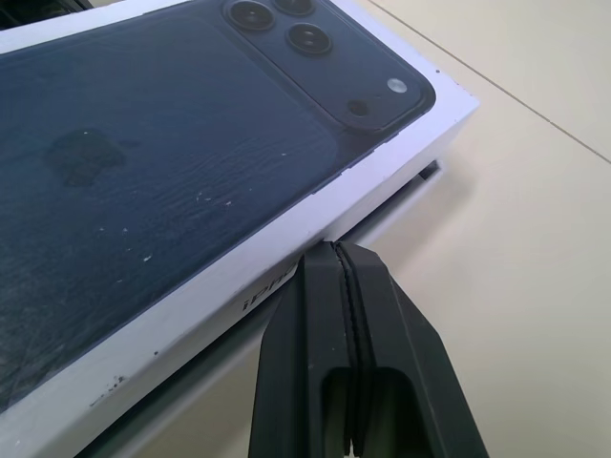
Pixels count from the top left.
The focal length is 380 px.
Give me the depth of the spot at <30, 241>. About 7.4 centimeters from the camera.
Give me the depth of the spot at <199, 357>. About 9.4 centimeters from the camera.
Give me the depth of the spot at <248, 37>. About 11.9 centimeters from the camera.
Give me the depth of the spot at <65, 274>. About 7.3 centimeters from the camera.
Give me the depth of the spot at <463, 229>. About 16.4 centimeters from the camera.
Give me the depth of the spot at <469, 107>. About 12.6 centimeters from the camera.
